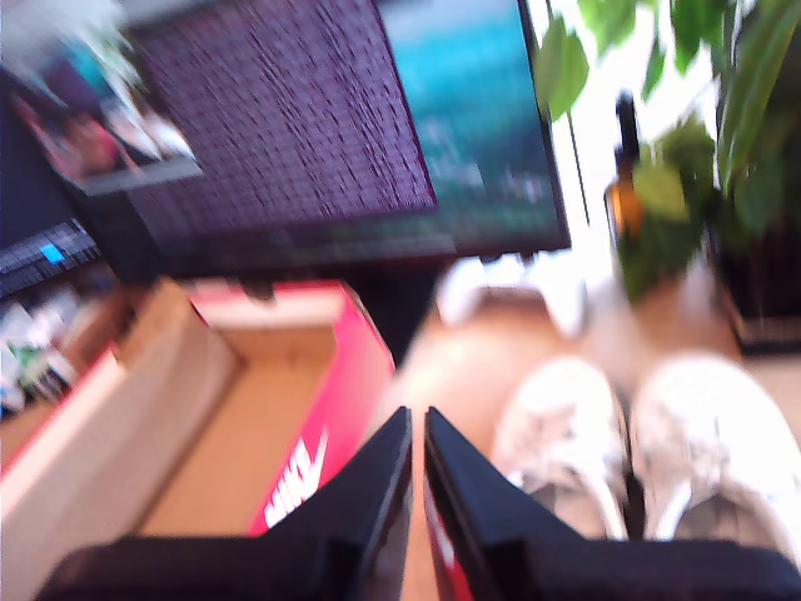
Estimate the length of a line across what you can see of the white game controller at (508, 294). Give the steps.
True span ~ 15.4 cm
Edge pixels: (437, 294), (586, 294)
Span in the image = 586 - 437 = 149 px
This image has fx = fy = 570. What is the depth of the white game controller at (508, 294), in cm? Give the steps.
Depth = focal length * true span / span in the image = 570 * 15.4 / 149 = 58.9 cm
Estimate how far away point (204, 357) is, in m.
0.620
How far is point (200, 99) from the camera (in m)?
0.494
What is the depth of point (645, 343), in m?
0.502
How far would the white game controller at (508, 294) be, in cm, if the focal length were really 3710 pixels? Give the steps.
Depth = focal length * true span / span in the image = 3710 * 15.4 / 149 = 383.4 cm
